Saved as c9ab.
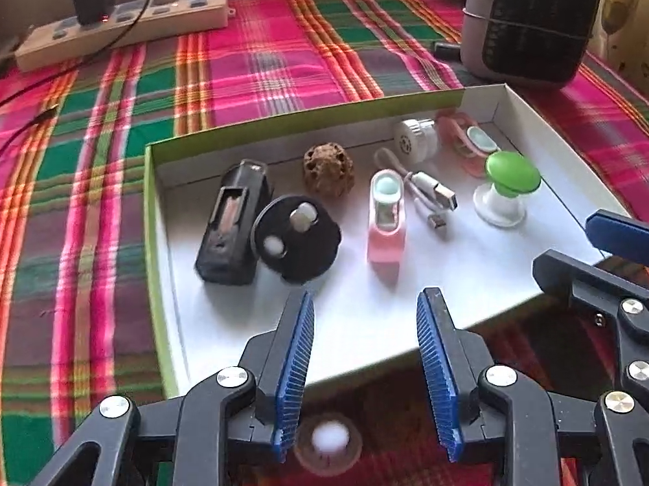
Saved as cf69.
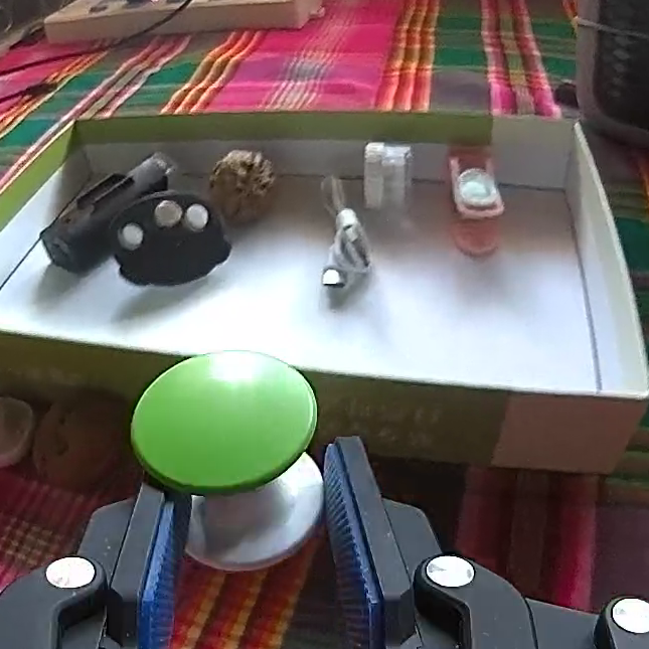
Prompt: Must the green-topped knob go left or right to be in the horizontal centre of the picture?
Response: Right

